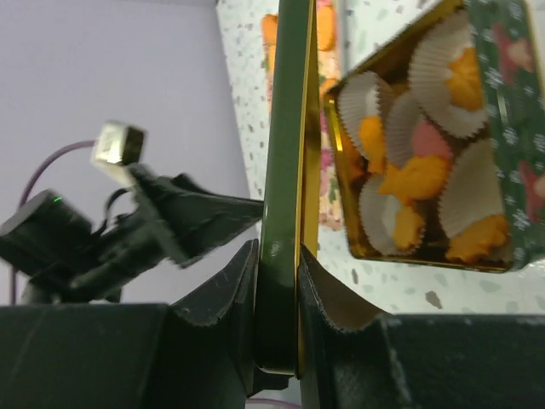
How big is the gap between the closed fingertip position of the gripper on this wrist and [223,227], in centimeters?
15.1

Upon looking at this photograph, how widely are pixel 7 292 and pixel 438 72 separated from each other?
0.76 meters

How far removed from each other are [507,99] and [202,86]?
0.76 metres

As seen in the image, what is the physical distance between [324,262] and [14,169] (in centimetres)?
64.3

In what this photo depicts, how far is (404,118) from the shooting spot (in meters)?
0.27

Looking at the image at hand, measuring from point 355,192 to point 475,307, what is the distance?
0.14 meters

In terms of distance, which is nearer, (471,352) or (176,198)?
(471,352)

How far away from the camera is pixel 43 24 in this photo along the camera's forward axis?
70.9 centimetres

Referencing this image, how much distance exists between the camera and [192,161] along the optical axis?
2.628ft

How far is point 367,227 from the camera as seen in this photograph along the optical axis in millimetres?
329

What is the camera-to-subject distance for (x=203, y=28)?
0.84 metres

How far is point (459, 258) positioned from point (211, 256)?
642 mm

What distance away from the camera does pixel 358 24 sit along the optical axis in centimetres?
34.7

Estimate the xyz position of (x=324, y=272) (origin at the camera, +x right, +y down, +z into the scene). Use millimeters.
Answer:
(14, 20, 106)

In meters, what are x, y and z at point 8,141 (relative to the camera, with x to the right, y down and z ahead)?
(-0.546, -0.137, 0.668)

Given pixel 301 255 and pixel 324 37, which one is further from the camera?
pixel 324 37

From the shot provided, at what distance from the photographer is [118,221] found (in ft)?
1.10

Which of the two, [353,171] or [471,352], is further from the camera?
[353,171]

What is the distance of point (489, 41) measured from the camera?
0.615 feet

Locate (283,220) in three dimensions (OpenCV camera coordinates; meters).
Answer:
(0.001, 0.004, 0.119)

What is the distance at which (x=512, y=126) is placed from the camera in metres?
0.19

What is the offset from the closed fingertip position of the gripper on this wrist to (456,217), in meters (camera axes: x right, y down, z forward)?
(0.132, -0.012, 0.096)

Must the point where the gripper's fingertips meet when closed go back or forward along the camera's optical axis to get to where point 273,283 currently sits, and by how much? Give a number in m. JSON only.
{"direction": "back", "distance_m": 0.035}

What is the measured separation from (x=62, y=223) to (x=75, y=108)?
53.0 centimetres

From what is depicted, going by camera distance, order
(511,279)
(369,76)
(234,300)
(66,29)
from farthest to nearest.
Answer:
(66,29)
(369,76)
(511,279)
(234,300)

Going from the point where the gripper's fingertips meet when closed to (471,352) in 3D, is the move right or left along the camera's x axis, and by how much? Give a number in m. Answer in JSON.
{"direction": "right", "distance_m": 0.020}

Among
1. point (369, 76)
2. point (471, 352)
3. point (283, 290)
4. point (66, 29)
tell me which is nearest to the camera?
point (471, 352)
